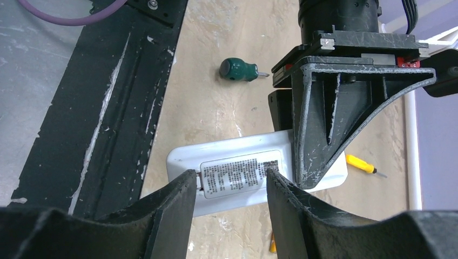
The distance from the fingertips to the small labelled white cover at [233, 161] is 1 centimeter.
